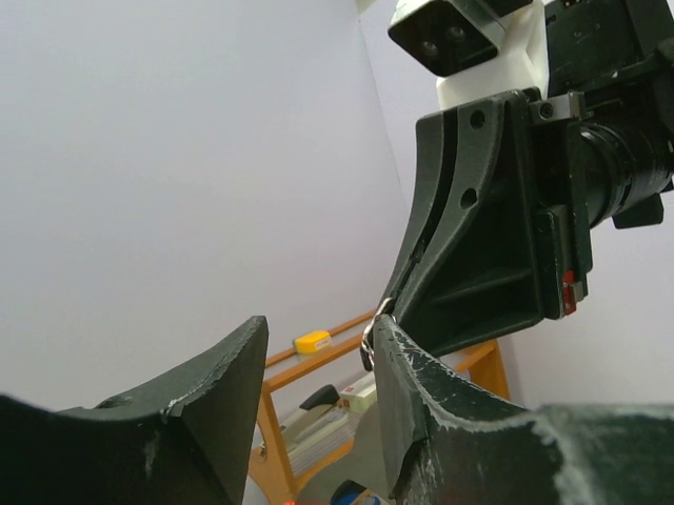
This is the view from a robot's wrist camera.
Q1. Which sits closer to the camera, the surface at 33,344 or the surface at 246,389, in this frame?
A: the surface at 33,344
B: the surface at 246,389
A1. B

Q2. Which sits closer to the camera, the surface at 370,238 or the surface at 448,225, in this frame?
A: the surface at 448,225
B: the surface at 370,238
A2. A

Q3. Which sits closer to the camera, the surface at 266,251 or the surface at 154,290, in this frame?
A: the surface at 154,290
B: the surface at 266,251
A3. A

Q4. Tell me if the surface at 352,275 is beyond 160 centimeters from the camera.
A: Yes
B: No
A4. B

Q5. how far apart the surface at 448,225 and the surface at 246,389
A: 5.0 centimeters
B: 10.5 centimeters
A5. B

